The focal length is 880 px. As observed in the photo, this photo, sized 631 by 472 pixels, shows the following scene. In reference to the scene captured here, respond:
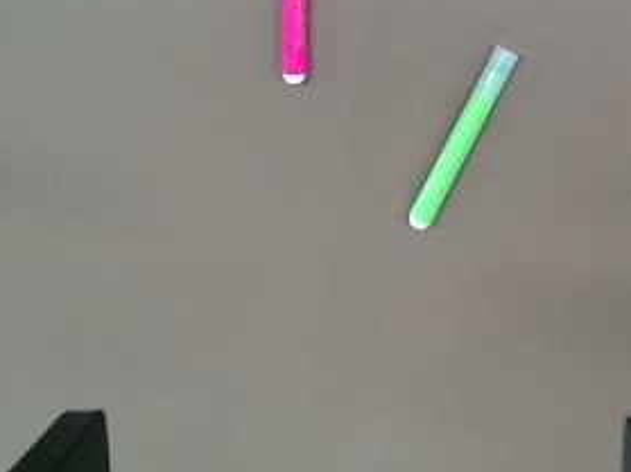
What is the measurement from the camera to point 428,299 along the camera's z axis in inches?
23.95

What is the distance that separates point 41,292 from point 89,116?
135mm

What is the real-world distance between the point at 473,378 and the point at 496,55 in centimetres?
23.0

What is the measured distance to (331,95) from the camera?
1.873 feet

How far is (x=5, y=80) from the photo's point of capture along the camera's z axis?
60.5 centimetres

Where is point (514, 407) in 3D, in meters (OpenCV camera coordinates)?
(0.142, 0.121, 0.626)

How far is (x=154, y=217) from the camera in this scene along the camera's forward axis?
0.62 meters

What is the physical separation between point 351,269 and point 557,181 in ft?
0.50

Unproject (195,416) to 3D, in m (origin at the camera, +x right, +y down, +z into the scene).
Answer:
(-0.084, 0.128, 0.669)

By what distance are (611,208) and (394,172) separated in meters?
0.15

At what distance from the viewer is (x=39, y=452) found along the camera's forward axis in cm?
14.6

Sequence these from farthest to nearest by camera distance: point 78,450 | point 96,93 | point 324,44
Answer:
point 96,93
point 324,44
point 78,450

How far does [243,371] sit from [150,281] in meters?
0.09

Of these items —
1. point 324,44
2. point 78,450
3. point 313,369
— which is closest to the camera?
point 78,450

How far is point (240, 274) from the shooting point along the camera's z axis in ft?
2.05

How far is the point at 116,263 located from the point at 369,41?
23.7 cm

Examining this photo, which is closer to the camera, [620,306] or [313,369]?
[620,306]

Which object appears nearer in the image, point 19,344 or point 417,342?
point 417,342

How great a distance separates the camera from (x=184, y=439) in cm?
67.7

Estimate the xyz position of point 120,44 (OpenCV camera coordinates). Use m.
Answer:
(-0.126, -0.127, 0.583)

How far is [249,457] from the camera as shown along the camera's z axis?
673 mm

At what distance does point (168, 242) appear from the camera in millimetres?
625
